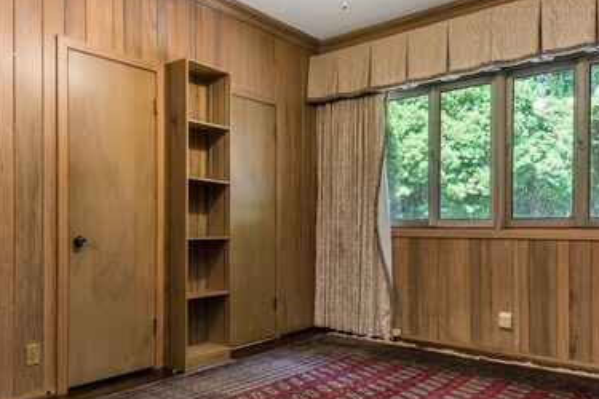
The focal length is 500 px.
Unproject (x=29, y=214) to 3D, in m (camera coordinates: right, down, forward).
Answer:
(-1.53, 0.09, 2.76)

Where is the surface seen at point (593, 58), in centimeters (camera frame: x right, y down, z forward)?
(204, -98, 366)

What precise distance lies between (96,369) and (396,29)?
3.61m

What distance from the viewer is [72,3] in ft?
9.98

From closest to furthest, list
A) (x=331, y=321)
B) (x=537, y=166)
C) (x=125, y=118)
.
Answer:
(x=125, y=118)
(x=537, y=166)
(x=331, y=321)

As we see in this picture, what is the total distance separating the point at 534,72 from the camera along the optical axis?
3913 mm

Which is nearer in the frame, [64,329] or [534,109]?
[64,329]

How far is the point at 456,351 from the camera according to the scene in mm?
3987

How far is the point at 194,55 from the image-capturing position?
3.85 m

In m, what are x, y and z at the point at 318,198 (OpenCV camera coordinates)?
(0.18, 0.00, 4.88)

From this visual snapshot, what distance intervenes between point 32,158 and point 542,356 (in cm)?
366

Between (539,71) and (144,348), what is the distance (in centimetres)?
349

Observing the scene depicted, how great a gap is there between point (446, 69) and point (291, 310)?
8.06ft

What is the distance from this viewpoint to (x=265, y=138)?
4.39 m

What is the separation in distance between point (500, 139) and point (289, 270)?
208 cm

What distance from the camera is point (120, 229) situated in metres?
3.21

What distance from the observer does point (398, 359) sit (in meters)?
3.69

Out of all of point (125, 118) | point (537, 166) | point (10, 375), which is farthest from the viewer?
point (537, 166)

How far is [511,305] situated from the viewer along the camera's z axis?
3.85 metres

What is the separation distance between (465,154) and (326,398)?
2.38 meters

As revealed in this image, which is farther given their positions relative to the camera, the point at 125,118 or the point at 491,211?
the point at 491,211

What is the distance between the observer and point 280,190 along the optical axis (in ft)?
14.8

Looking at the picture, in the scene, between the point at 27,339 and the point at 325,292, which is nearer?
the point at 27,339
